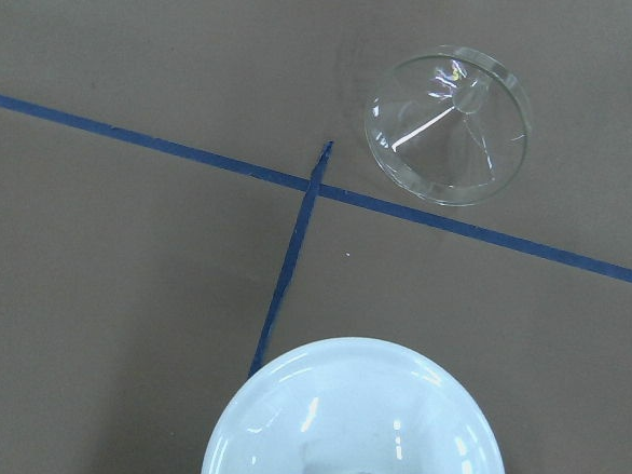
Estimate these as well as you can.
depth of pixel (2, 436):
36.9 centimetres.
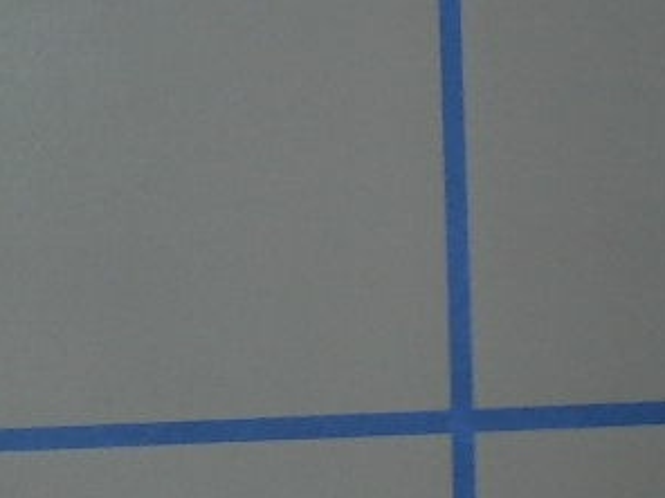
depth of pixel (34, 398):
46.7 centimetres.
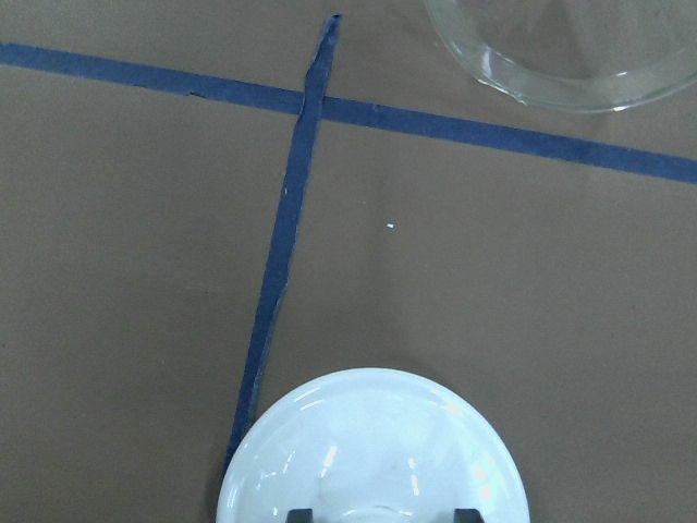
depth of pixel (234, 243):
20.3 centimetres.
